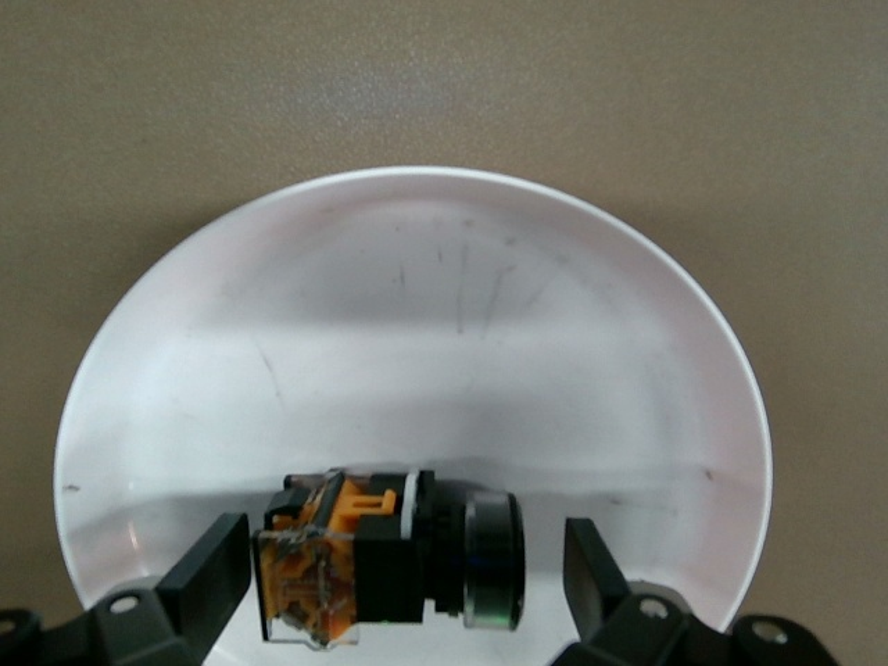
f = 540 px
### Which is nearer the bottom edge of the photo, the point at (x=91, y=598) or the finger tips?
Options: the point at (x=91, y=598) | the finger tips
the point at (x=91, y=598)

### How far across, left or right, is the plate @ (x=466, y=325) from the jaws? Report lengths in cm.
Right by 1.6 cm

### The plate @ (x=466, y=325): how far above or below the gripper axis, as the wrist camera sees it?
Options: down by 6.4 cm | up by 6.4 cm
up by 6.4 cm

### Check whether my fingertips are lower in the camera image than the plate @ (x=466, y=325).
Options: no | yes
yes

